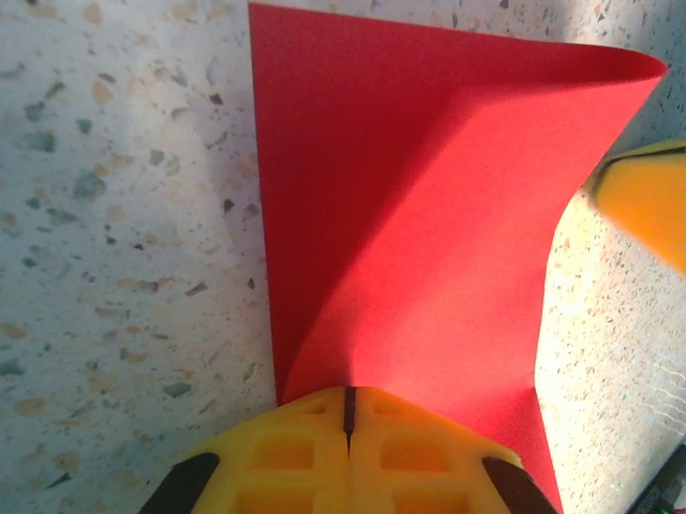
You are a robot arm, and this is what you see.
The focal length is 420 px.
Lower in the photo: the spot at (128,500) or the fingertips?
The spot at (128,500)
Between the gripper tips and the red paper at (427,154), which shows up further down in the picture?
The gripper tips
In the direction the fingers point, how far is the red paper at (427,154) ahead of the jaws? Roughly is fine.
Approximately 2 cm
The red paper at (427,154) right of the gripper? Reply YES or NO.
YES
